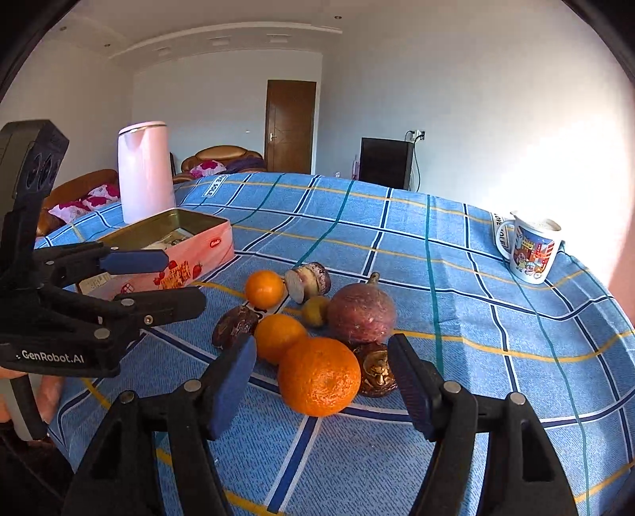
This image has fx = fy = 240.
Would you say the big orange near (320, 375) or the blue checked tablecloth near (457, 278) is farther from the camera?
=> the blue checked tablecloth
What is the direct line distance between the point at (344, 160) and the big orange near (320, 375)?
=> approx. 3205mm
Work out whether the tall pink kettle near (145, 171) or the point at (344, 160) is the more distant one.
=> the point at (344, 160)
Work out how far the pink rectangular tin near (191, 254) is from the camera's viewpoint.
=> approx. 232mm
Depth to the point at (263, 156), please.
=> approx. 4012mm
Depth order question: does the point at (266, 479) come after the point at (289, 307) going away from the camera? Write 1 for yes and 0 for no.
=> 0
Tell me the distance from the camera to the point at (122, 267).
=> approx. 140mm
Can you tell how far the point at (391, 220) is from the camera?
=> approx. 410mm
